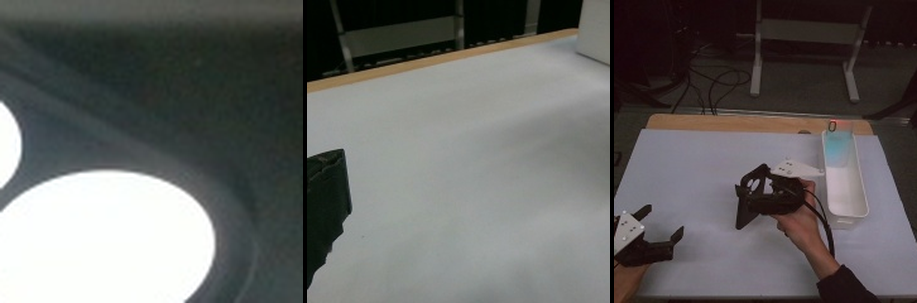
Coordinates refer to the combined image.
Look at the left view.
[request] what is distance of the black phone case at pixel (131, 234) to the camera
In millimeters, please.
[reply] Depth: 84 millimeters.
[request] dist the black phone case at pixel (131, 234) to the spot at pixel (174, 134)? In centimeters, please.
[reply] I'd say 1.6 centimeters.
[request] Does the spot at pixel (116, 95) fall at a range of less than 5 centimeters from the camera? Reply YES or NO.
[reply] NO
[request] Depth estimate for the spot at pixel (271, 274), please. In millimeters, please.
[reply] 90 millimeters from the camera.
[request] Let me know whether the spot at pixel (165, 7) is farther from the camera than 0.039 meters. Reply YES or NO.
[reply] YES
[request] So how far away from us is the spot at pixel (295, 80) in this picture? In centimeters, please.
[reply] It's about 7.6 centimeters away.
